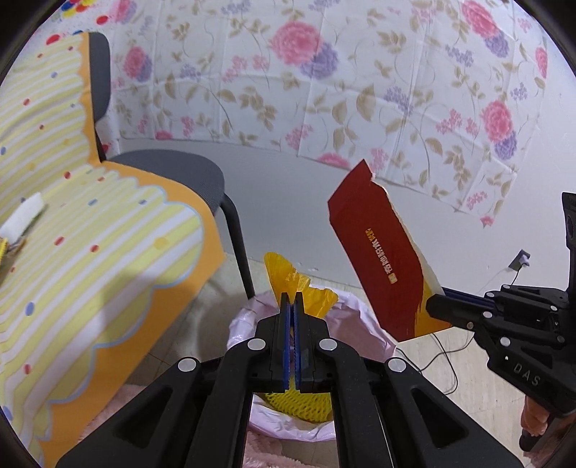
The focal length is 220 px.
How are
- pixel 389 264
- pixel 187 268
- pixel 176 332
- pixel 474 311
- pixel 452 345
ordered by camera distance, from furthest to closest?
pixel 452 345, pixel 176 332, pixel 187 268, pixel 389 264, pixel 474 311

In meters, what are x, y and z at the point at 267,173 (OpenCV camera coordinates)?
(-0.058, -0.185, 0.548)

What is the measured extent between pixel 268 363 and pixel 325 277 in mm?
702

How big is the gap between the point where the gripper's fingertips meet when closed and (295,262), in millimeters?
613

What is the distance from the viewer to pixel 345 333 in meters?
0.412

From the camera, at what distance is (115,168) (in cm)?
27.4

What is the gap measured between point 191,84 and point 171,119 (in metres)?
0.128

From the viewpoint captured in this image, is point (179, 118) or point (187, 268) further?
point (179, 118)

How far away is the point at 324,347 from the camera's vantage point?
75 mm

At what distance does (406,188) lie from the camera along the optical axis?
47.9 centimetres

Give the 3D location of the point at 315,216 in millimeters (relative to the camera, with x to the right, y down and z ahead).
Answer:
(70, -78, 602)

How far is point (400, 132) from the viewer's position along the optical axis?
1.302 feet

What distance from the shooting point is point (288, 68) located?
361 mm

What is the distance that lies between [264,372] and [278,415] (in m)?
0.255

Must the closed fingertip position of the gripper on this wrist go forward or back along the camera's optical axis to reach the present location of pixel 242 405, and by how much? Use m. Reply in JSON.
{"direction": "back", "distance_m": 0.081}

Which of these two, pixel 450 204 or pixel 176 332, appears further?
pixel 176 332

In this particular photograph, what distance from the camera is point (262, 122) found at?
18.10 inches

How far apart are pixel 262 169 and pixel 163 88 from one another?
38.6 centimetres

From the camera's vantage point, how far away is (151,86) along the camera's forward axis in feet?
1.374

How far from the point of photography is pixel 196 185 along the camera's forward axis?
24.0 cm

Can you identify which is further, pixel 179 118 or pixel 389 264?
pixel 179 118

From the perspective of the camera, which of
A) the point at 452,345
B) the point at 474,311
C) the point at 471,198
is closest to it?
the point at 474,311

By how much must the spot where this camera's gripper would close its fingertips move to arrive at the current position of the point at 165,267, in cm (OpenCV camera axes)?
(-11.1, -1.5, 4.6)

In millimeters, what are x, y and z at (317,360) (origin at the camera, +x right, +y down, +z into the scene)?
(10, 42, 72)

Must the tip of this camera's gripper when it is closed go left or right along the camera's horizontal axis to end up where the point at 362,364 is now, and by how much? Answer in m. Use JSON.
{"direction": "right", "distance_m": 0.025}

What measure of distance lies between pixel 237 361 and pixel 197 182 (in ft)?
0.768

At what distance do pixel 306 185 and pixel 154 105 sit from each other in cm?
51.1
